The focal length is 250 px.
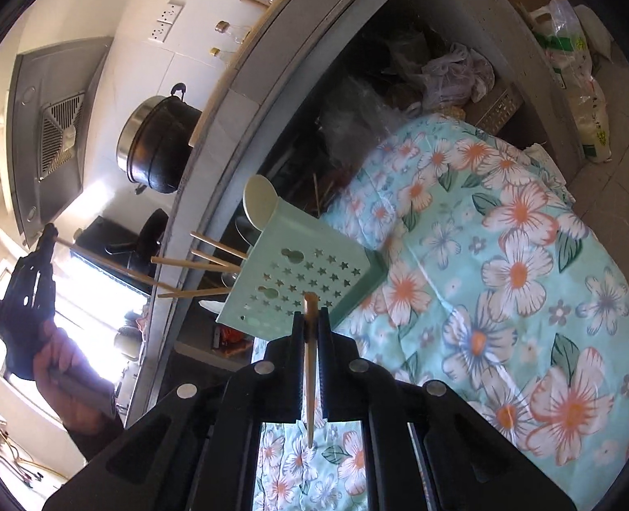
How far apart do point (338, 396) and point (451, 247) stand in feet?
0.630

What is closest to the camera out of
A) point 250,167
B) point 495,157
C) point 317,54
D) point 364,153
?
point 495,157

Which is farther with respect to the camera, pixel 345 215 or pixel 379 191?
pixel 345 215

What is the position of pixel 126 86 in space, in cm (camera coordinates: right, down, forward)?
(-77.2, -70.8, 63.7)

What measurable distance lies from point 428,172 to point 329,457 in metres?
0.344

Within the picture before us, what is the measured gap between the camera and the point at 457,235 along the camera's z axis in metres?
0.207

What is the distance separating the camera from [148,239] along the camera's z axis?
2.440ft

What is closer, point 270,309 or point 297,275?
point 297,275

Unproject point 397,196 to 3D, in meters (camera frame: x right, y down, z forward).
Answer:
(0.106, -0.076, 0.305)

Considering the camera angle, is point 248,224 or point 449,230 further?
point 248,224

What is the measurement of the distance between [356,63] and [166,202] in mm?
1010

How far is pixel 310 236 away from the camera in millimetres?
247

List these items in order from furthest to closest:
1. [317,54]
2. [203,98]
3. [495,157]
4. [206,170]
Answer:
[203,98], [206,170], [317,54], [495,157]

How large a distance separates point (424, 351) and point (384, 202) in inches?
8.17

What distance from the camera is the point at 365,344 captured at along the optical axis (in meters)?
0.244

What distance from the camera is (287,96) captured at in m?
0.335

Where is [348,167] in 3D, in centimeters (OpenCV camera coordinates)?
(8.0, -20.7, 56.1)

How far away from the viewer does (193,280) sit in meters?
0.597

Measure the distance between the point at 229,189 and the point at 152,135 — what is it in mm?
312

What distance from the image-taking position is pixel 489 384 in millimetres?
124

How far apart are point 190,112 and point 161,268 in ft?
1.391

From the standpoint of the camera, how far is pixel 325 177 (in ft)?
2.161

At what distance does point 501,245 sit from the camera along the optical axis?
0.164 m
